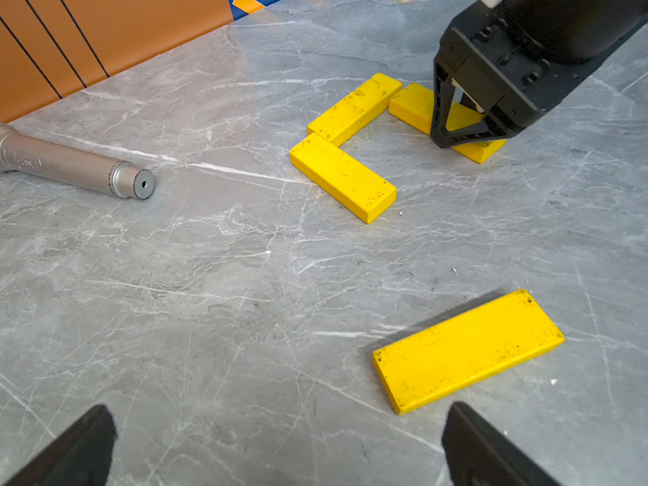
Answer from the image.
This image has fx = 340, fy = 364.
* **gripper lateral delta to the grey metal cylinder:** Left 27.9 cm
* **Cam view up-or-down from the tool axis for the bright yellow rectangular block seen at x=357, y=110:** Up
* **fingertip distance (the skewed yellow block seen at x=411, y=105):** 26.6 cm
* **viewer distance to the grey metal cylinder:** 34.2 cm
